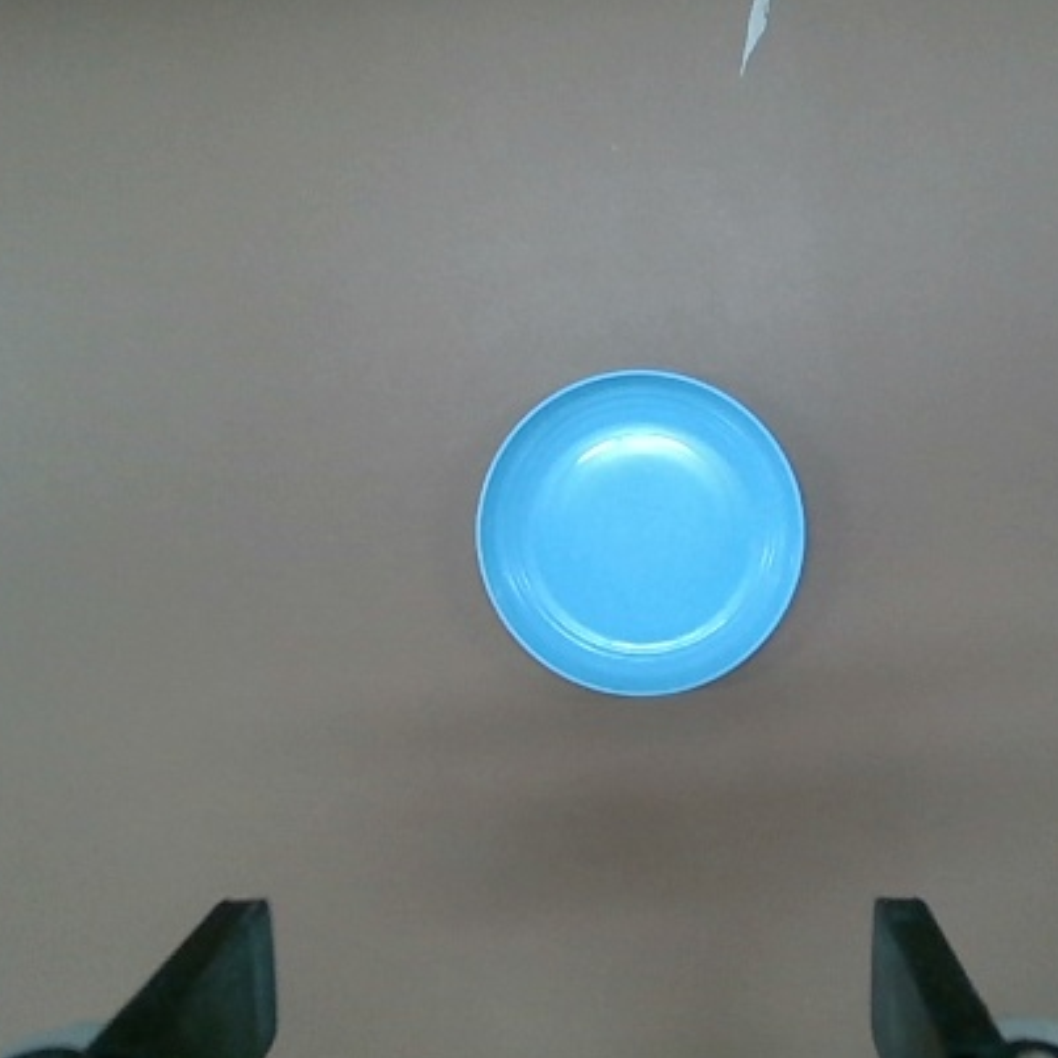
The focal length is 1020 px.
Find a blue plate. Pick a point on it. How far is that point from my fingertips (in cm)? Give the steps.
Where the fingertips would meet: pixel (577, 921), depth ≈ 16.4 cm
Blue plate: pixel (641, 531), depth ≈ 62.9 cm
Forward = object depth - fingertip depth = 62.9 - 16.4 = 46.5 cm
Right of the fingertips ≈ 1.1 cm
Down from the fingertips ≈ -6.5 cm
Straight-line distance = sqrt(forward^2 + right^2 + down^2) = sqrt(46.5^2 + 1.1^2 + (-6.5)^2) = 47.0 cm
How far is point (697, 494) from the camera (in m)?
0.626
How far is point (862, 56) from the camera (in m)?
0.603
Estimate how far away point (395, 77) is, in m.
0.614
